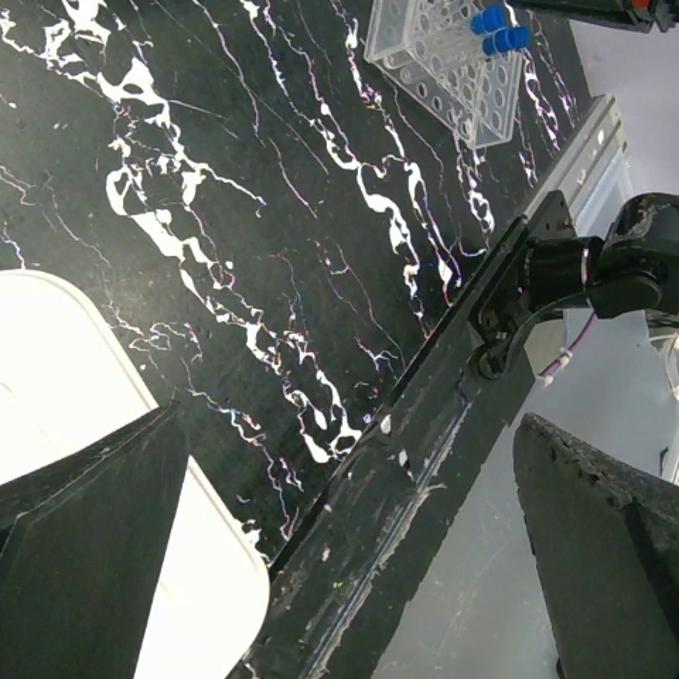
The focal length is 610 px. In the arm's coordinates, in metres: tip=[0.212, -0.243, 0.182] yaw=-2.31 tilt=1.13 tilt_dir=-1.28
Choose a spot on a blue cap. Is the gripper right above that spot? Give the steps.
Blue cap: at (514, 38)
Where the gripper would land: (69, 391)
Error right in the picture ≈ 0.220 m
Error up in the picture ≈ 0.204 m
Picture right, in the arm's axes = (cos(yaw), sin(yaw)) = (cos(-2.31), sin(-2.31)) = (-0.674, -0.739)
Picture up, in the arm's axes = (-sin(yaw), cos(yaw)) = (0.739, -0.674)
Move = error right * picture right + error up * picture up = 0.220 * (-0.674, -0.739) + 0.204 * (0.739, -0.674) = (0.002, -0.300) m
Goal = tip + move = (0.212, -0.243) + (0.002, -0.300) = (0.214, -0.543) m
Distance to move = sqrt(0.002^2 + (-0.300)^2) = 0.300 m
Lined up (within 0.02 m)? 0.300 >= 0.02, so no
